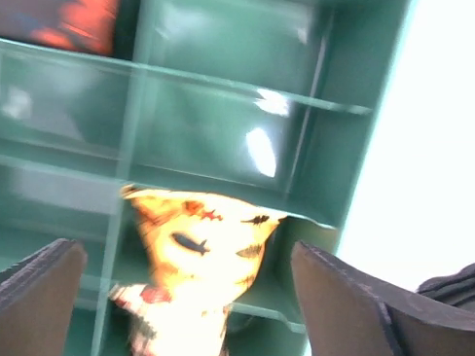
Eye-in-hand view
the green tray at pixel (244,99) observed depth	257 mm
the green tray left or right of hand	right
